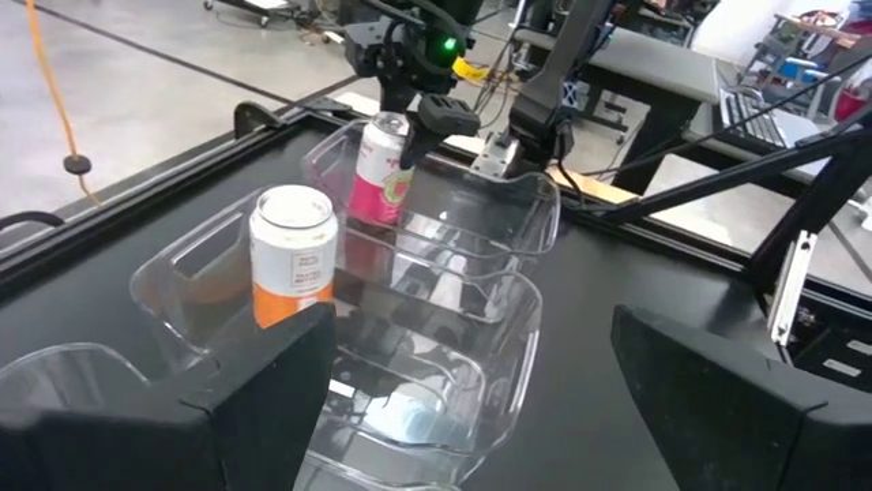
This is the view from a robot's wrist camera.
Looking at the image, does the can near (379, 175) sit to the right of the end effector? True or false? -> False
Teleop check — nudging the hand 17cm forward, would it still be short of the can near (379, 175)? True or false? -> True
